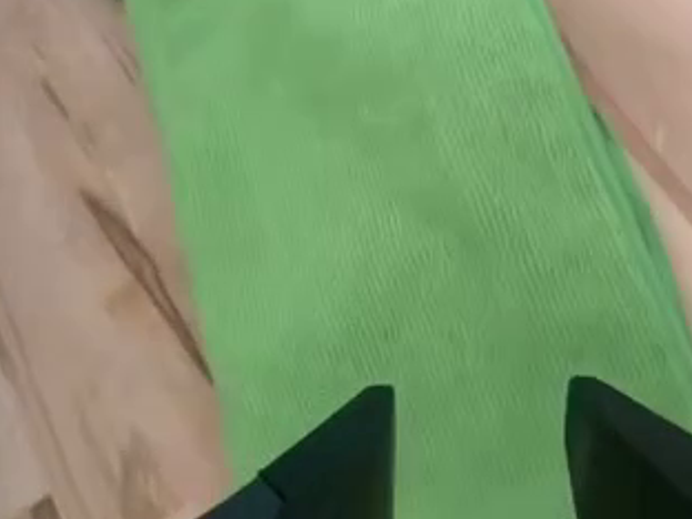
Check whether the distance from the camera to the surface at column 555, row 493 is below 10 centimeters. No.
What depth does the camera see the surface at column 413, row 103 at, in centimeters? 23.4
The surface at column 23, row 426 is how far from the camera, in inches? 10.2
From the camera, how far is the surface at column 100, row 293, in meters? 0.264
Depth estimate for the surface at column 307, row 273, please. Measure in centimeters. 23.1
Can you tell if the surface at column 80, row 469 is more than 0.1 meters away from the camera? Yes.
